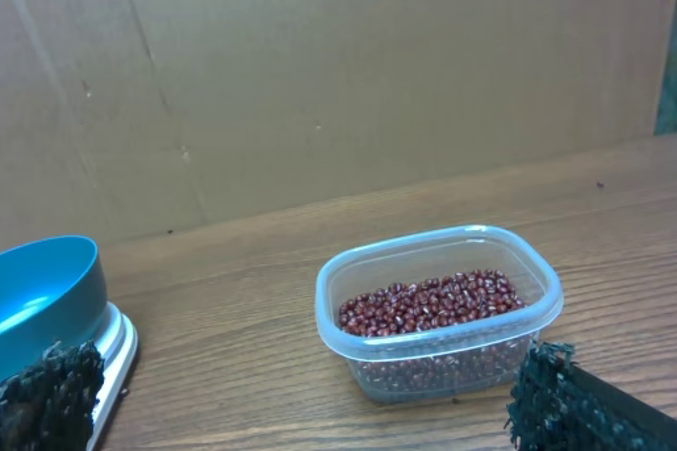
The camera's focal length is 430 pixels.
(1) How close are the fingertips to the white scale @ [116, 337], distance-wise? Answer in a sentence.
Solution: Right now, the white scale @ [116, 337] is 33.9 centimetres from the gripper tips.
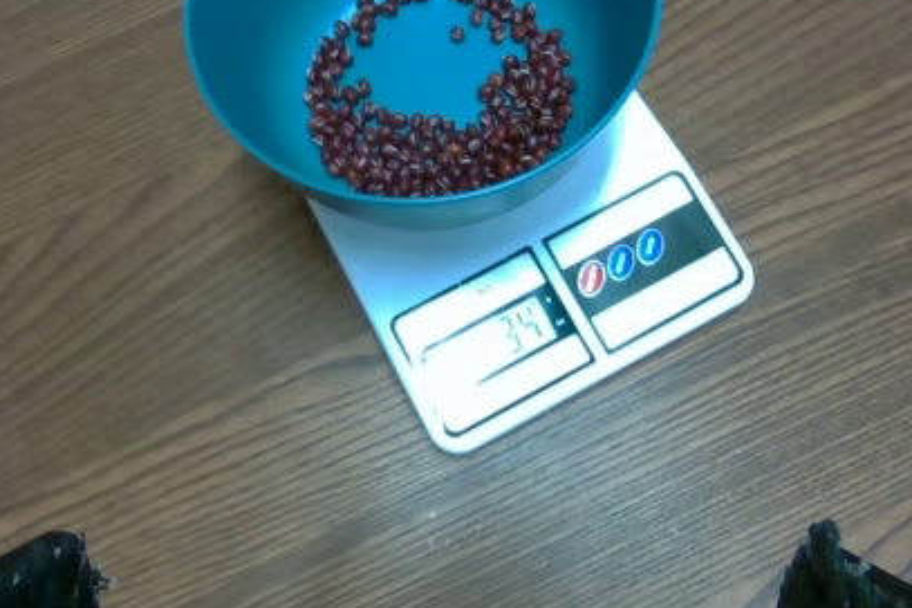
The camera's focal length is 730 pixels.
(2) How close are the fingertips to the white scale @ [518, 304], distance-wise? Answer in a sentence.
Solution: Right now, the white scale @ [518, 304] is 21.4 centimetres from the gripper tips.
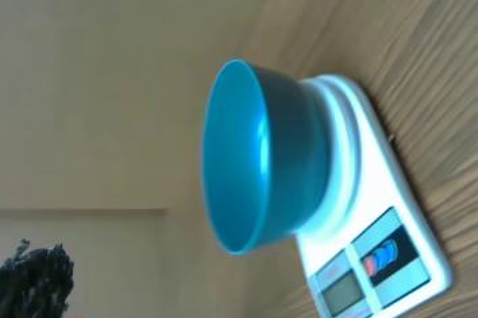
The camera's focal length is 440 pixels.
(3) How close are the fingertips to the blue bowl @ [272, 183], distance-wise? Answer in a sentence.
Solution: Right now, the blue bowl @ [272, 183] is 21.7 centimetres from the gripper tips.
